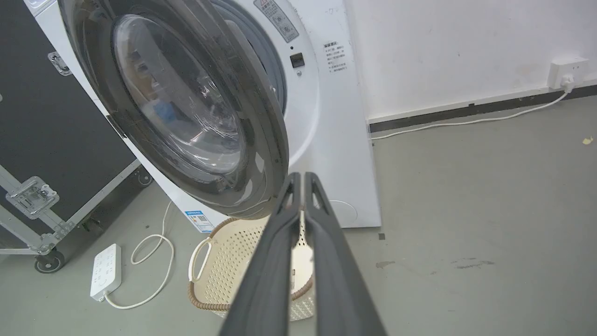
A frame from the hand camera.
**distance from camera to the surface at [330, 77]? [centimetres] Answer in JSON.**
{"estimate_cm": 39.2}

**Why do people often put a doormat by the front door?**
People use a doormat to wipe dirt and water off their shoes before going inside.

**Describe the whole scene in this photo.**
A white front-loading washing machine stands against a white wall with its round door wide open. A woven-look basket sits on the grey floor in front of it, with a white power strip to the left and a wall socket to the right. Dark gripper fingers reach in from the bottom of the view, and part of a black case with metal fittings shows on the left.

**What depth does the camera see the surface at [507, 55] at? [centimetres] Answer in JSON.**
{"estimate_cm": 75.2}

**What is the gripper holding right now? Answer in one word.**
Nothing

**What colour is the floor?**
The floor is grey.

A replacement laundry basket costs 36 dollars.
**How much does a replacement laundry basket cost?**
A replacement laundry basket costs 36 dollars.

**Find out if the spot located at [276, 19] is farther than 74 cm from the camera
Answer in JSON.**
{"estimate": false}

